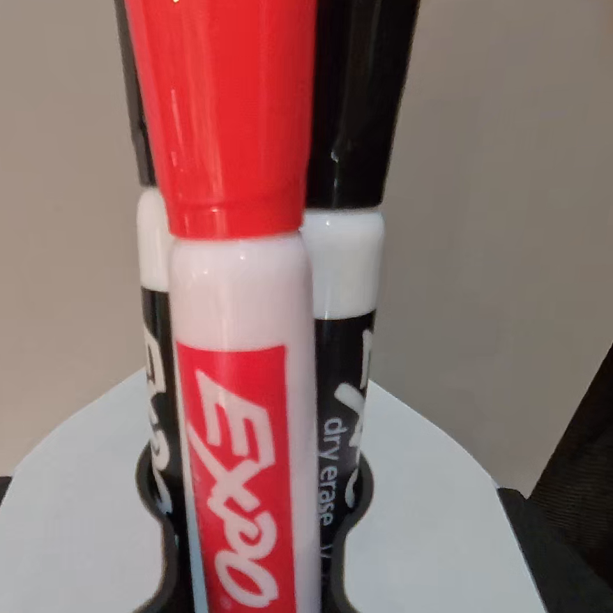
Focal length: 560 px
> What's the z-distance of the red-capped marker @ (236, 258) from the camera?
0.060 m
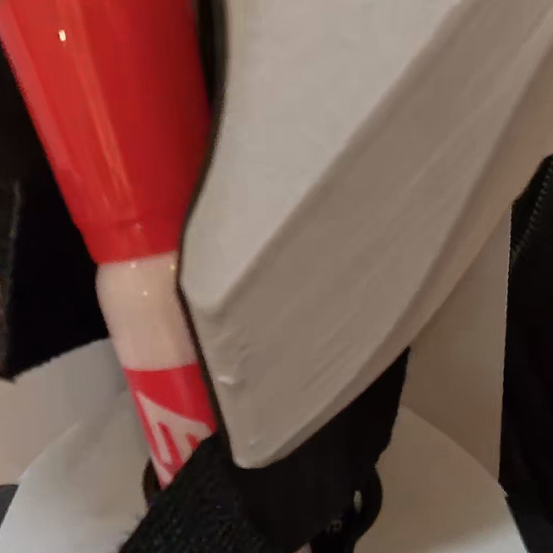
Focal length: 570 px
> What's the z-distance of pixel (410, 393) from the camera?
0.161 m
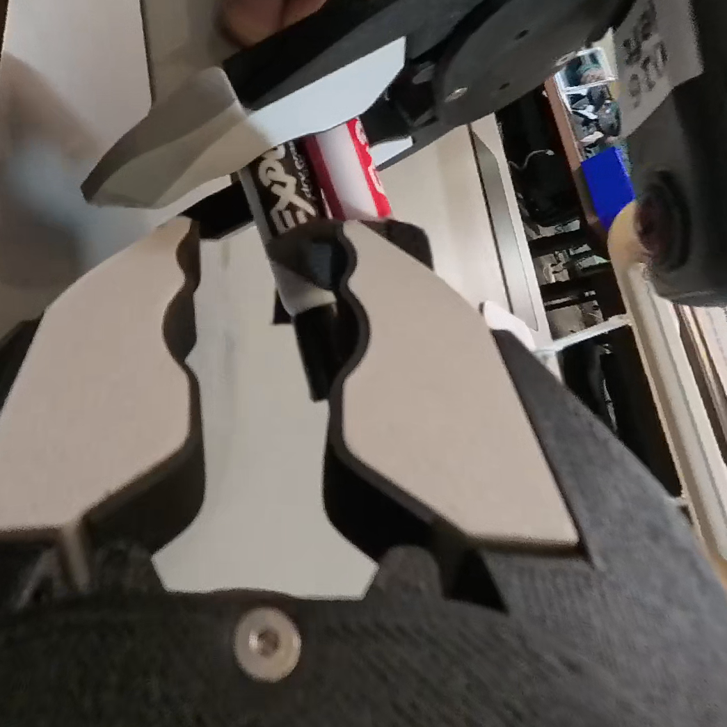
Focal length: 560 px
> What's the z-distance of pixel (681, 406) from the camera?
0.467 m
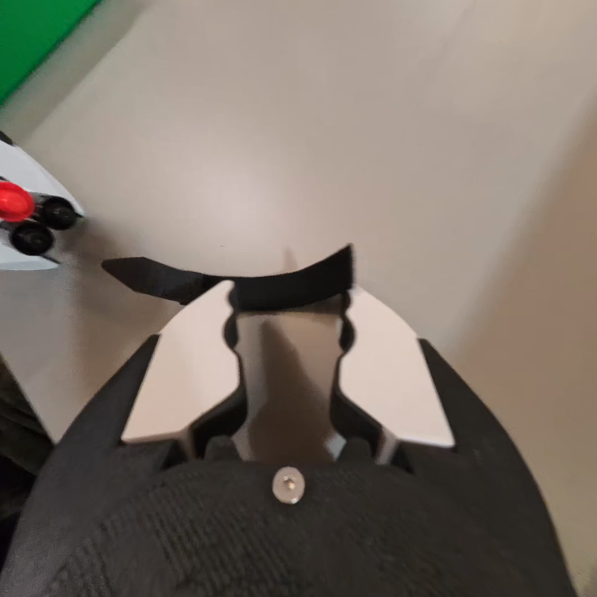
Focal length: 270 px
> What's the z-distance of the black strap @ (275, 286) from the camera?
0.157 m
